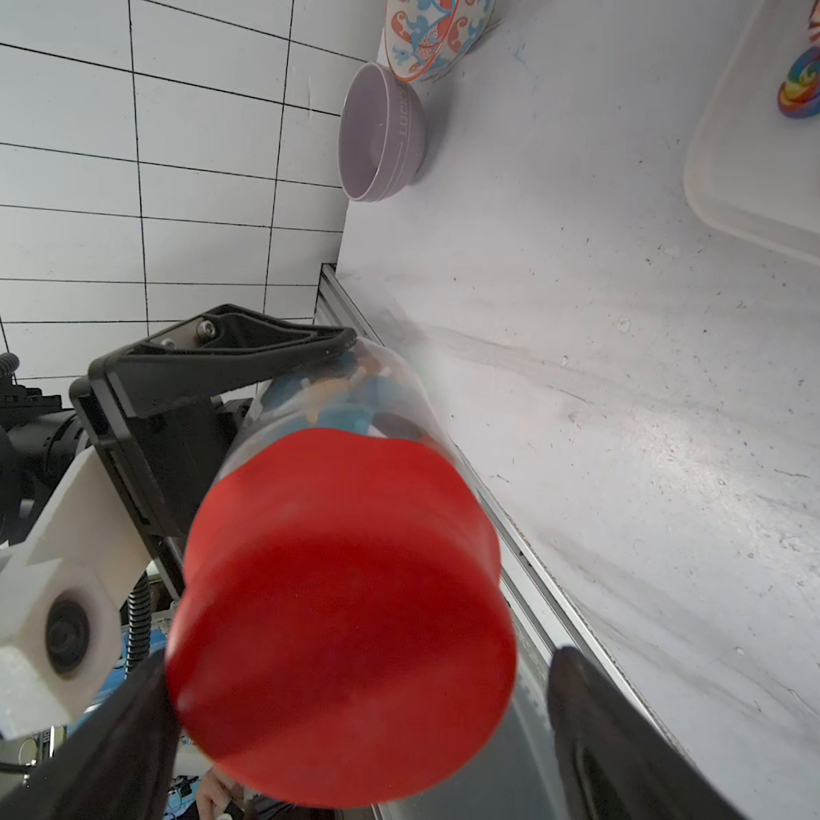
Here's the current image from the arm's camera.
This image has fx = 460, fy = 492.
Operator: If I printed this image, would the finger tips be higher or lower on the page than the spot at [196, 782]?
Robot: higher
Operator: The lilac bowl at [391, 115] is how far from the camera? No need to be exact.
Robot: 0.41 m
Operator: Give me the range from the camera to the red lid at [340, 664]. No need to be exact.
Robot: 0.08 m
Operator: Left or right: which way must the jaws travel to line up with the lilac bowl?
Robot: right
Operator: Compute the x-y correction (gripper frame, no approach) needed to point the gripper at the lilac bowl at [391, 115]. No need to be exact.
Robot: right 0.02 m, then up 0.12 m
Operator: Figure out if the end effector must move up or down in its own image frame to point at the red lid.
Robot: up
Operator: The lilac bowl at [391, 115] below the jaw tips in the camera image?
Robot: no
